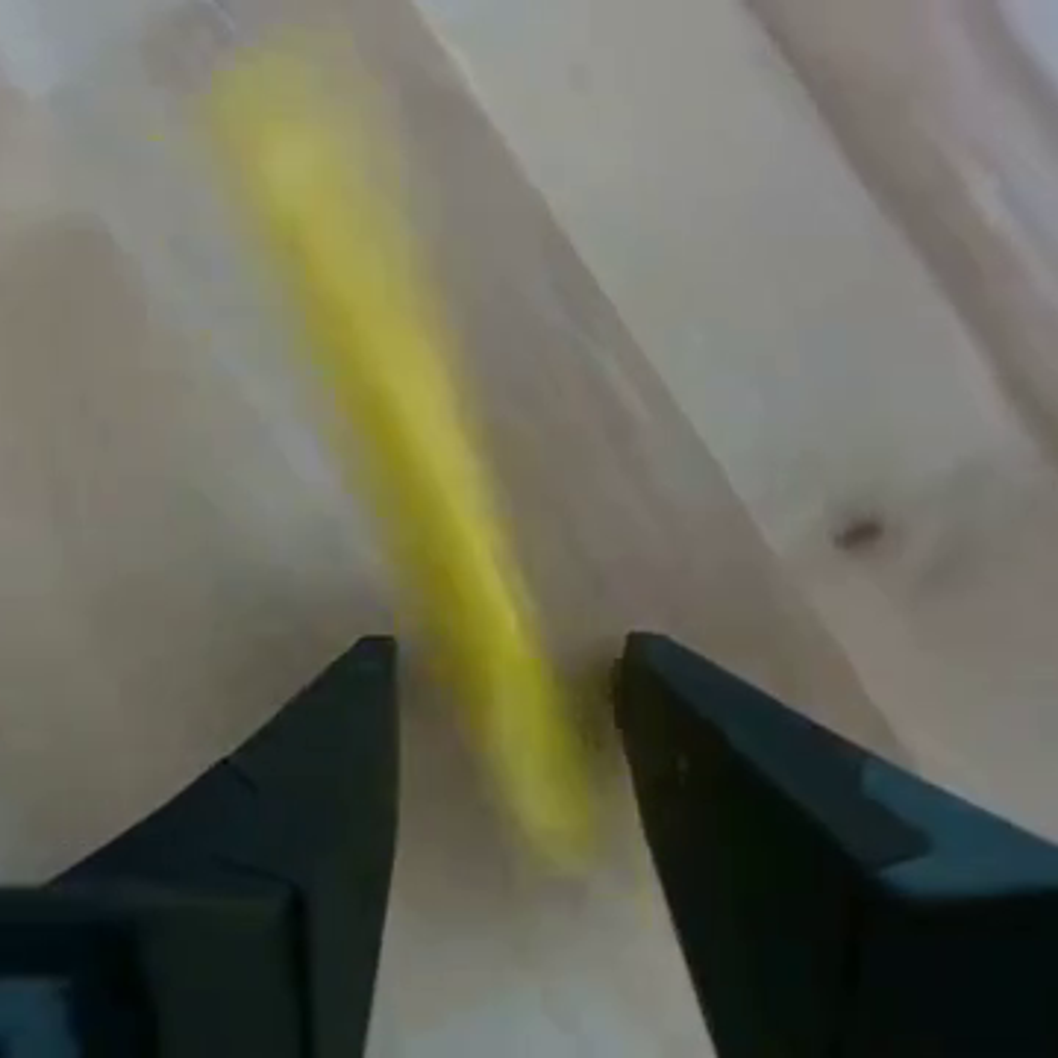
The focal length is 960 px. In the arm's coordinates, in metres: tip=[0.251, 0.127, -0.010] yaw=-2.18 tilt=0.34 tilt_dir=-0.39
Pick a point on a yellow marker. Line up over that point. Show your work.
Yellow marker: at (301, 145)
Where the gripper would land: (534, 682)
Error right in the picture ≈ -0.027 m
Error up in the picture ≈ 0.061 m
Picture right, in the arm's axes = (cos(yaw), sin(yaw)) = (cos(-2.18), sin(-2.18)) = (-0.572, -0.820)
Picture up, in the arm's axes = (-sin(yaw), cos(yaw)) = (0.820, -0.572)
Move = error right * picture right + error up * picture up = -0.027 * (-0.572, -0.820) + 0.061 * (0.820, -0.572) = (0.065, -0.013) m
Target = tip + move = (0.251, 0.127) + (0.065, -0.013) = (0.316, 0.114) m
Distance to move = sqrt(0.065^2 + (-0.013)^2) = 0.066 m
Lined up before the move (within 0.02 m)? 0.066 >= 0.02, so no
